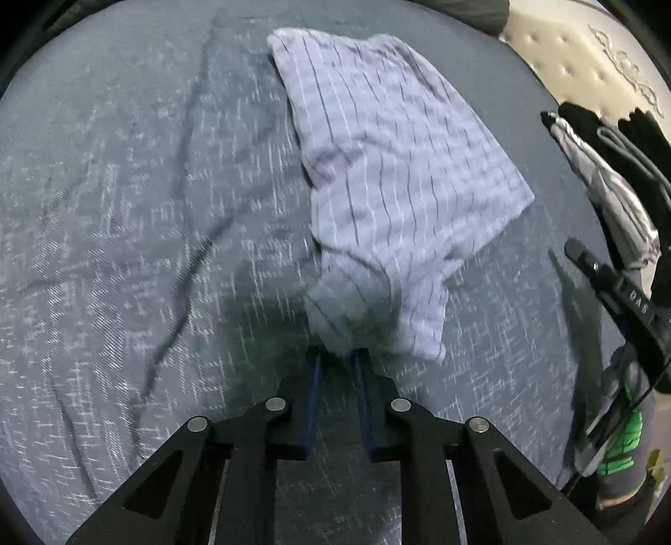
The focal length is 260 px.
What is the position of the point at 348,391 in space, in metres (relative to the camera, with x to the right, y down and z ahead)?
(0.006, 0.046, 0.108)

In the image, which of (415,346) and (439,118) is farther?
(439,118)

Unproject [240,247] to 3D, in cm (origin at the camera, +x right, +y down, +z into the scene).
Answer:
(-3.9, -1.6, 10.2)

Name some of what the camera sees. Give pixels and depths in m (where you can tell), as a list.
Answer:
- pale checked garment (399, 168): 0.127 m
- cream tufted headboard (587, 55)
- blue-grey bed cover (126, 210): 0.085 m

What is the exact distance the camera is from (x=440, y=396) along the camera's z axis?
0.117m

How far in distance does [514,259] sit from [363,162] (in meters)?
0.133

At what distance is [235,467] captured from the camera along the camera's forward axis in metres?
0.044

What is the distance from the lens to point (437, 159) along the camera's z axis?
0.143 m

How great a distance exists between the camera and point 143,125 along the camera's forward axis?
95 millimetres

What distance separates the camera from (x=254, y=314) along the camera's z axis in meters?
0.099

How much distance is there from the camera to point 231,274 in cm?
9.9

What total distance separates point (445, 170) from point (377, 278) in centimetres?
9.2

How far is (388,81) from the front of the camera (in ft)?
0.511

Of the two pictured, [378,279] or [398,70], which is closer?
[378,279]

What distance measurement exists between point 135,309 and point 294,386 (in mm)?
71

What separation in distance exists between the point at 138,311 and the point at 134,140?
9.4 centimetres

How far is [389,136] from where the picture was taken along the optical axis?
0.132 m
